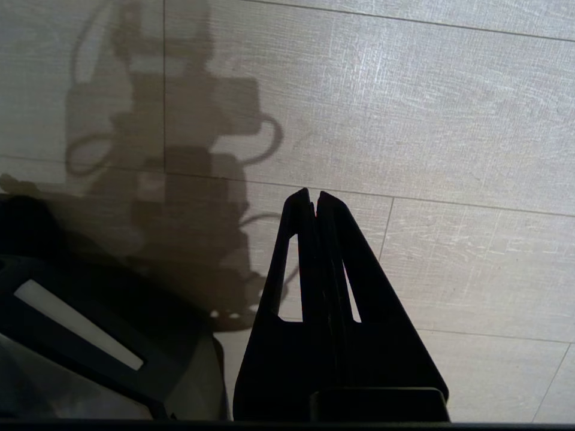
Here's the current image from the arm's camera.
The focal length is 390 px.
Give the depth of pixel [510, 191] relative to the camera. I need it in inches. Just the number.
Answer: 19.2
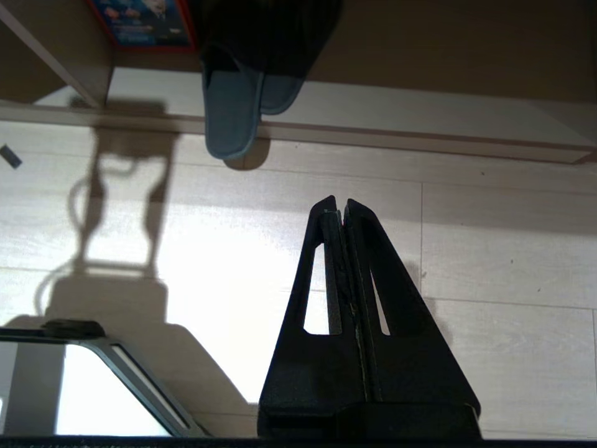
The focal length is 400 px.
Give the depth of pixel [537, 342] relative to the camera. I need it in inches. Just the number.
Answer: 25.4
